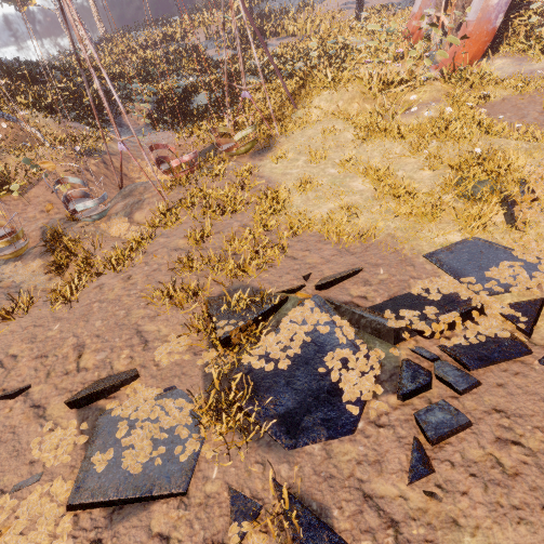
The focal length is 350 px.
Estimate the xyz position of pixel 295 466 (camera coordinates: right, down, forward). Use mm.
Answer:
(300, 2455, 4248)

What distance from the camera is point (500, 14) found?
668 inches

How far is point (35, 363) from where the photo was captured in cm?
660

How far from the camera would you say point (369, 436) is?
15.5 feet

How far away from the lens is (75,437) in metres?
5.24

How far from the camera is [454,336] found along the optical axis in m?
5.84

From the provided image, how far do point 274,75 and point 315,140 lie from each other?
35.7ft

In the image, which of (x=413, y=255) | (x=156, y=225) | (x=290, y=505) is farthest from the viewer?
(x=156, y=225)

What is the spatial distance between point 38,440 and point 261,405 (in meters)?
3.56

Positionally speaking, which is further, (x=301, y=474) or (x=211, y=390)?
(x=211, y=390)

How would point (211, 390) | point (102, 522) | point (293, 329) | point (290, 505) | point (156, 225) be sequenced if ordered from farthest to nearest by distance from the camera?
point (156, 225) → point (293, 329) → point (211, 390) → point (102, 522) → point (290, 505)

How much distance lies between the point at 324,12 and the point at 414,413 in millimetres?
43586

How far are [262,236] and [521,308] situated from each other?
570 cm

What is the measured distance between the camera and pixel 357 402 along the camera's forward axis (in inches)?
199

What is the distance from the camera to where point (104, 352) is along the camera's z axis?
21.7 ft

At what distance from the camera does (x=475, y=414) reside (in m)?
4.77

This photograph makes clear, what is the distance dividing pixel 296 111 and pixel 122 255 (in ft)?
37.0

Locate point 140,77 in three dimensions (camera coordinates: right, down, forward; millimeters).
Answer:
(-9519, -13976, 25537)

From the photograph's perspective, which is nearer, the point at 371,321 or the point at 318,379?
the point at 318,379

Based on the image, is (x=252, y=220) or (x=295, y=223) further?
(x=252, y=220)

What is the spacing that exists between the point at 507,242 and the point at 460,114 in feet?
20.0

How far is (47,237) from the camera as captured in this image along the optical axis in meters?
10.8

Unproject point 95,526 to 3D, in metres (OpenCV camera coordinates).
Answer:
(-2.26, 3.26, 4.26)
